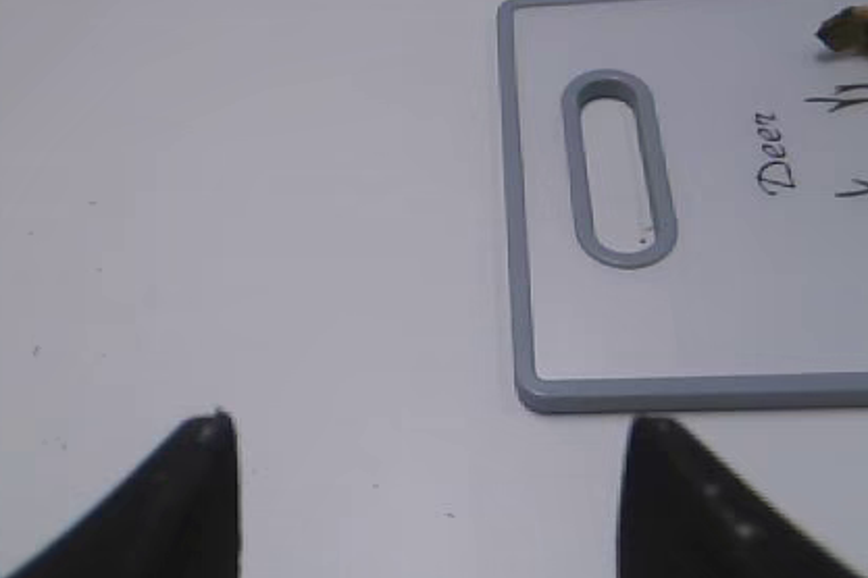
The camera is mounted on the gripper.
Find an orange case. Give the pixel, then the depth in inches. I'd need a view that shows the orange case, and this one doesn't.
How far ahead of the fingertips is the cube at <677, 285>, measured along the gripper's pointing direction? I can't answer that: there isn't a cube in the photo.
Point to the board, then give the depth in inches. <735, 364>, 14.4 inches
